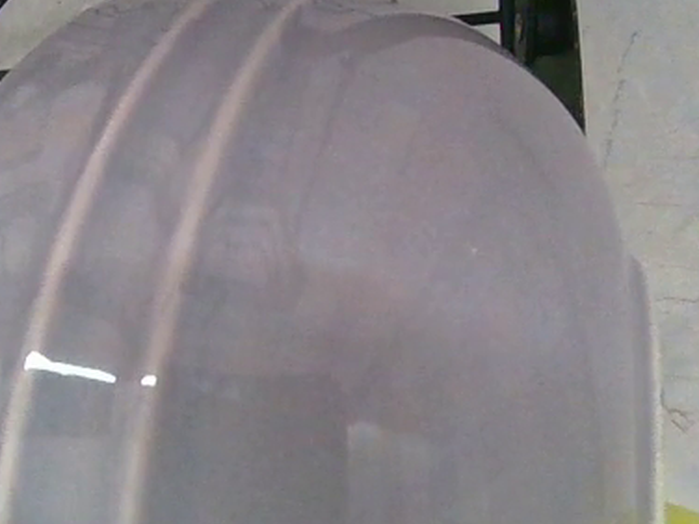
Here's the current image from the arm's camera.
Q: At what distance from the camera does the spot at 270,379 appear?
A: 60 millimetres
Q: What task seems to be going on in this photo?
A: Unclear; no action is visible
Q: How far is pixel 235,268 from me, looking through this camera?
A: 62 millimetres
Q: Give the depth of pixel 354,324 relative to the camera.
A: 64 millimetres
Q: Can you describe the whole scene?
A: A smooth, glossy, greyish-lavender object with a rounded end fills most of the view, with two pale ridges running along its left side and a bright glare across them. Behind it is a whitish surface with thin dark crack-like lines, along with something black near the top right. A bit of yellow shows in the bottom right corner.
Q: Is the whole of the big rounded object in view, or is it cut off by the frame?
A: Cut off by the frame
